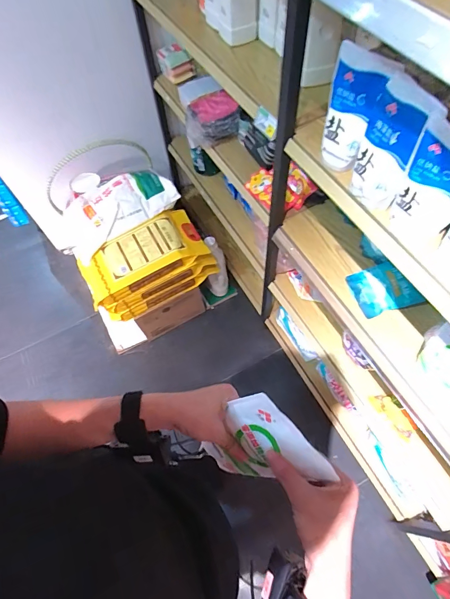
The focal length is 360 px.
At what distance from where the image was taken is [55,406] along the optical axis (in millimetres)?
412

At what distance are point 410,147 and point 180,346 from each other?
131.6cm

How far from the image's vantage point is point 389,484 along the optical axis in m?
1.184

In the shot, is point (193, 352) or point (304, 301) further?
point (193, 352)

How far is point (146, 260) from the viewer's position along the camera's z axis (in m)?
1.287

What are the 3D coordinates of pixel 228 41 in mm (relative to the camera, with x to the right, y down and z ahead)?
(9, -663, 911)

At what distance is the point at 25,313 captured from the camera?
175.7 cm

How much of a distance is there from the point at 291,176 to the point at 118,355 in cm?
109.6

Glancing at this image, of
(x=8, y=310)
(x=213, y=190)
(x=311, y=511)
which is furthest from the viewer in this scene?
(x=8, y=310)

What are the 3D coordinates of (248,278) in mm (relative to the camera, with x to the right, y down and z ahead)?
(108, -98, 1669)

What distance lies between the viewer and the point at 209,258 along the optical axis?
54.51 inches

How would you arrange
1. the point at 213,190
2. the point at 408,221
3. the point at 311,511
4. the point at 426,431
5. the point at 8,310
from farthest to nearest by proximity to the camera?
the point at 8,310
the point at 213,190
the point at 426,431
the point at 408,221
the point at 311,511

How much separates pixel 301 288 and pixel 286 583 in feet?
3.148

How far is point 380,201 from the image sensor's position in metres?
0.632

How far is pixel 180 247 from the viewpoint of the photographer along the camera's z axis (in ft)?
4.257

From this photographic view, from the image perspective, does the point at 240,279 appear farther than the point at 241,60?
Yes

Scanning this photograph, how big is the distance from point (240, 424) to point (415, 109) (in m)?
0.509

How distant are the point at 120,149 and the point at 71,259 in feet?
2.332

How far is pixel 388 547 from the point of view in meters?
1.232

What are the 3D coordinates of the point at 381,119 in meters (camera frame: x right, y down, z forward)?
(0.253, -0.293, 0.576)

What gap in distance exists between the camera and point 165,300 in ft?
4.698

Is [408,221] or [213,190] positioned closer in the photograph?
[408,221]

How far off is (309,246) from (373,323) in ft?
0.898
